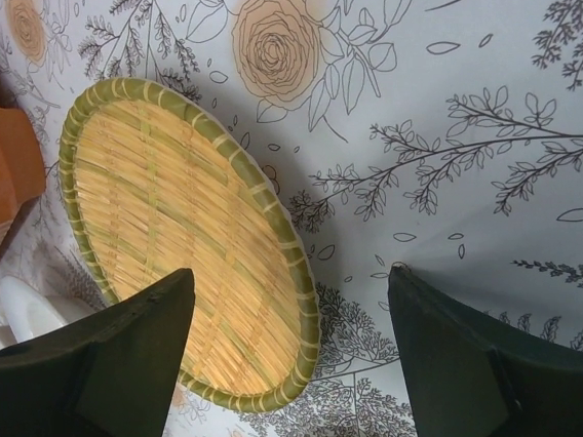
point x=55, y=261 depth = 0.357 m
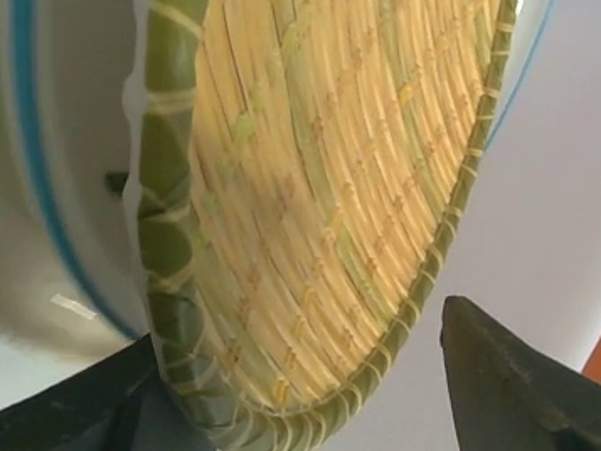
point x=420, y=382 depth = 0.242 m
